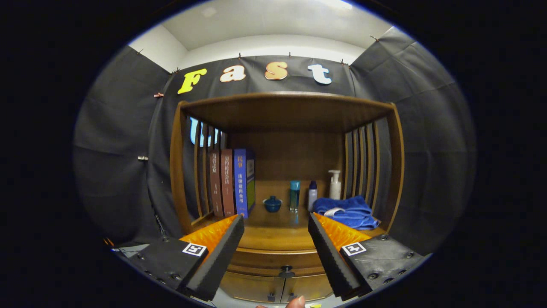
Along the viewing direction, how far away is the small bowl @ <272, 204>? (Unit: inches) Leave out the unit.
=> 18.8
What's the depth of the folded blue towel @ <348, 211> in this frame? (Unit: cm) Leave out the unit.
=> 32.0
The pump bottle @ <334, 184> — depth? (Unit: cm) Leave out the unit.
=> 49.4
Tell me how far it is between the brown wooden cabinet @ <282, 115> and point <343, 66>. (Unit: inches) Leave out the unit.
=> 51.8
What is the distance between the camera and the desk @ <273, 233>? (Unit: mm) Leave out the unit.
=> 333
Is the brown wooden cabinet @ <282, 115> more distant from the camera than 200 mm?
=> Yes.
